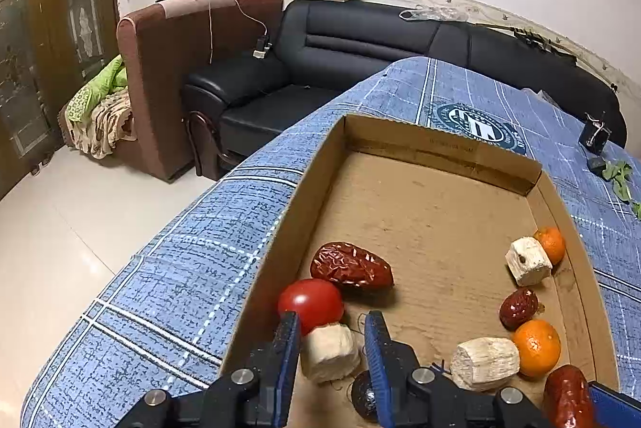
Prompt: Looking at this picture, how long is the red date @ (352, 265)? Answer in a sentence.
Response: The longest side of the red date @ (352, 265) is approximately 4.4 cm.

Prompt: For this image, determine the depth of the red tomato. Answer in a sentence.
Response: The camera is separated from the red tomato by 13.1 cm.

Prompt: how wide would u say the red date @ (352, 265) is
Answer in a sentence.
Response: The red date @ (352, 265) is approximately 2.2 cm in width.

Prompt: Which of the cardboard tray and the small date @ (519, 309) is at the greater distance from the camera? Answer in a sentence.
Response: When the cardboard tray and the small date @ (519, 309) are compared by camera distance, the farther is the cardboard tray.

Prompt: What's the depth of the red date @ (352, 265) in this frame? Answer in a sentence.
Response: From where the picture was taken, the red date @ (352, 265) is about 15.1 cm away.

